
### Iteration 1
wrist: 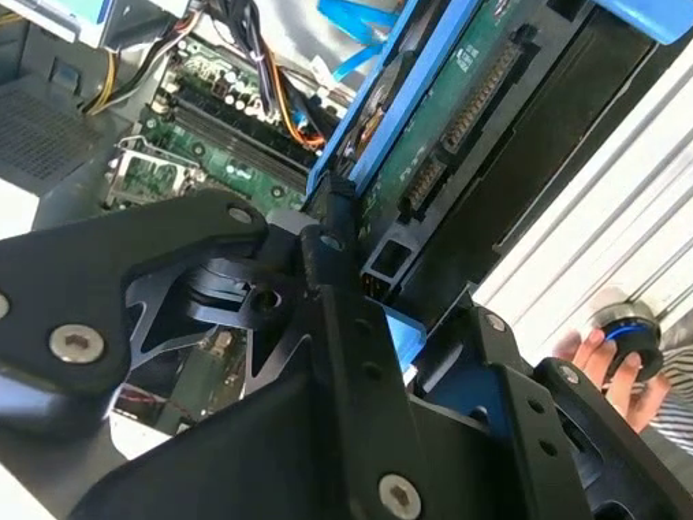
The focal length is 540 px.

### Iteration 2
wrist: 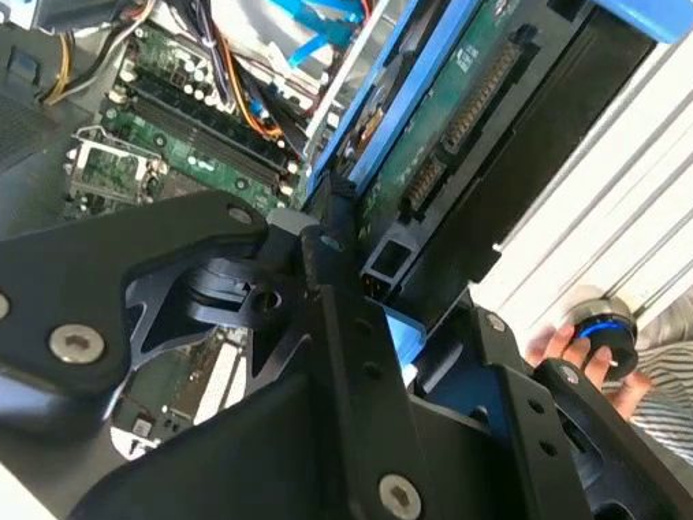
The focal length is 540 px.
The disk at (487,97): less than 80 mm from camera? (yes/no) No.

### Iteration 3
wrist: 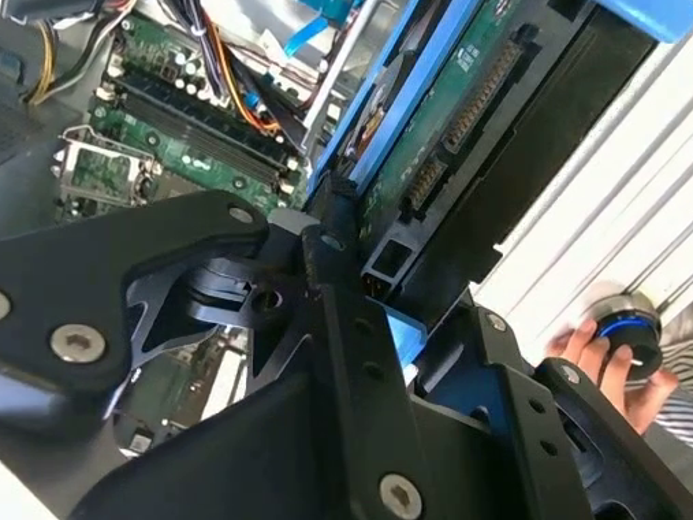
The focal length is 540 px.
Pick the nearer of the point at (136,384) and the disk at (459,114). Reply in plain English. The disk at (459,114) is closer to the camera.
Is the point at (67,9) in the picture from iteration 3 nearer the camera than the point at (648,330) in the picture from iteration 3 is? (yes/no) Yes.
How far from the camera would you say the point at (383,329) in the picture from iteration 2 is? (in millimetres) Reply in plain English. Estimated at 97 mm.
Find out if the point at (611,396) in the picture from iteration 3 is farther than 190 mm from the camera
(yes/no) Yes.
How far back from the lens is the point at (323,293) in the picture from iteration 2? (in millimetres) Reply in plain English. I'd estimate 101 mm.
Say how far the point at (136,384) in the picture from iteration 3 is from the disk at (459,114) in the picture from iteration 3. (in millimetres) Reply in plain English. Best guess: 389 mm.
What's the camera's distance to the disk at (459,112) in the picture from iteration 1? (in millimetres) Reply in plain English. That's 115 mm.
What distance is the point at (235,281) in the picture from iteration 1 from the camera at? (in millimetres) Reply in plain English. Roughly 112 mm.
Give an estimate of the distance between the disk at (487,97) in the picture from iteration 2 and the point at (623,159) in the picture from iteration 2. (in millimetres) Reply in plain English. The distance is about 402 mm.
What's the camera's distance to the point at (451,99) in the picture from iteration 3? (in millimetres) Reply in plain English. Approximately 120 mm.
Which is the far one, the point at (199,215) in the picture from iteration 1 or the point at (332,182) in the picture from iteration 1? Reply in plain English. The point at (332,182) in the picture from iteration 1 is the farther one.
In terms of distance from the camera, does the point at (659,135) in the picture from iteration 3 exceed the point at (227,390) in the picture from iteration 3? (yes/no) No.
